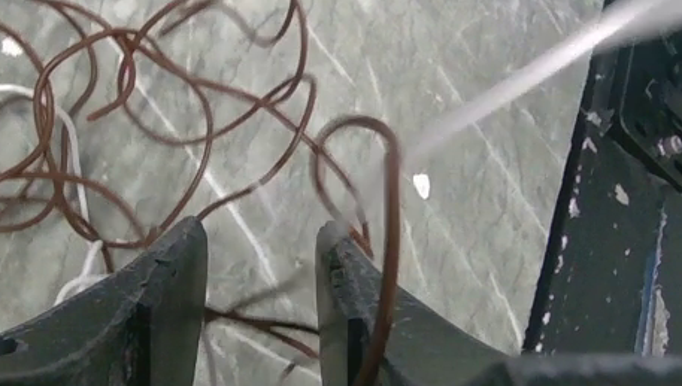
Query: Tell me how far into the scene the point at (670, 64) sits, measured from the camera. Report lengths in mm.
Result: 383 mm, roughly.
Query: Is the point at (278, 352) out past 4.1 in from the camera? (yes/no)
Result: yes
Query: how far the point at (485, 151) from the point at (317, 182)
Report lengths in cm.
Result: It's about 9.4 cm.
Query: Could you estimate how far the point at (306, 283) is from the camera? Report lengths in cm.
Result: 22.4 cm, roughly.
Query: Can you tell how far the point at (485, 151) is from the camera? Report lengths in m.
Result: 0.294 m or so.
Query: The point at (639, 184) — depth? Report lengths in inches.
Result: Estimated at 14.0 in.
